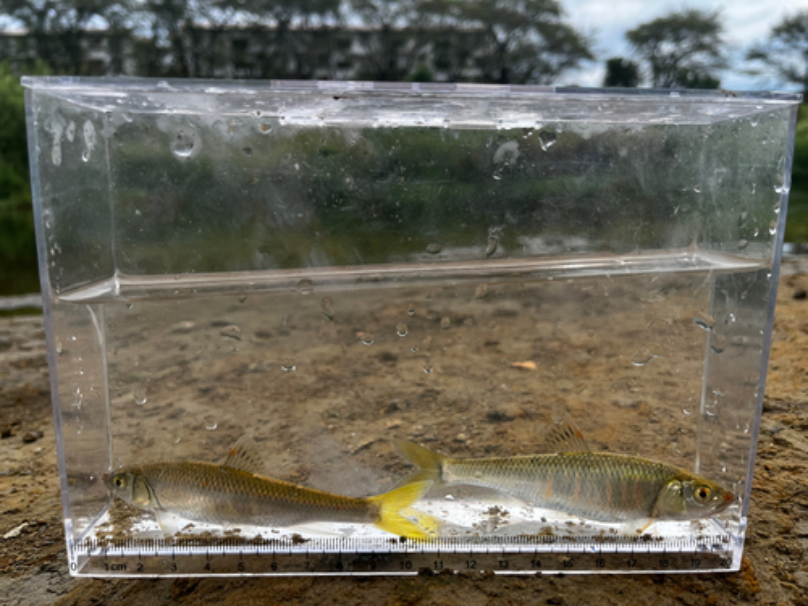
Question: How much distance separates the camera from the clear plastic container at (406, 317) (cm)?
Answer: Relative to the camera, the clear plastic container at (406, 317) sits at a depth of 22.2cm.

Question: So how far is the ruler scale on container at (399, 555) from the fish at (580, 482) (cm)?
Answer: The fish at (580, 482) lies at a distance from the ruler scale on container at (399, 555) of about 5.8cm.

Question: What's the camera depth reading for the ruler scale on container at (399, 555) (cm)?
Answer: From the lens, the ruler scale on container at (399, 555) is about 20.7cm away.

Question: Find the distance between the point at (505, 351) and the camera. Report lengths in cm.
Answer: The point at (505, 351) sits 22.2cm from the camera.

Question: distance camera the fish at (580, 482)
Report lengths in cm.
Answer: The range from the camera to the fish at (580, 482) is 19.5cm.

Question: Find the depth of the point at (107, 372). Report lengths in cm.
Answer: In this image, the depth of the point at (107, 372) is roughly 21.7cm.

